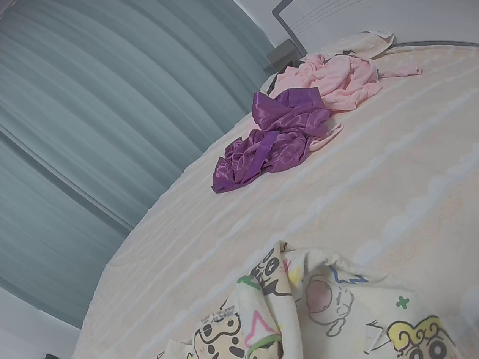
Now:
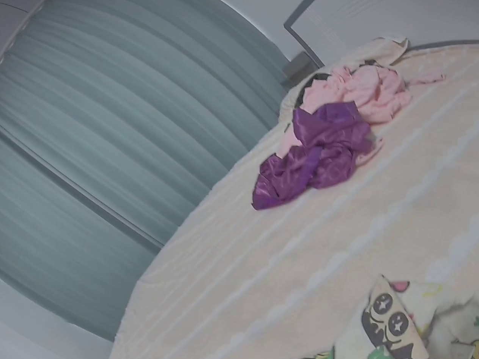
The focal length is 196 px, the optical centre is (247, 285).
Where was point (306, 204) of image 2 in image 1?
[258, 187]
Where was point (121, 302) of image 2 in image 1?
[91, 287]
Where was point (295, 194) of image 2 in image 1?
[251, 178]
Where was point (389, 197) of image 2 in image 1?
[333, 180]
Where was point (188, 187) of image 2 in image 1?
[163, 171]
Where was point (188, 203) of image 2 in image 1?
[161, 187]
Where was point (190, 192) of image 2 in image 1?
[165, 176]
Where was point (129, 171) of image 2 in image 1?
[102, 151]
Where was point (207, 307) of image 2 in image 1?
[160, 287]
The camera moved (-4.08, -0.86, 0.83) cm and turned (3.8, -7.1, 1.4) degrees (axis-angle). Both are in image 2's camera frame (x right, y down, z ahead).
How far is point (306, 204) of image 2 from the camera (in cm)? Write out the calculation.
In image 1: (258, 187)
Lens distortion: too large to triangulate
Depth by eye ≈ 28.4 cm
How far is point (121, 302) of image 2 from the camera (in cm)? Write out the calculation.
In image 1: (91, 287)
Lens distortion: too large to triangulate
Depth by eye ≈ 182.1 cm
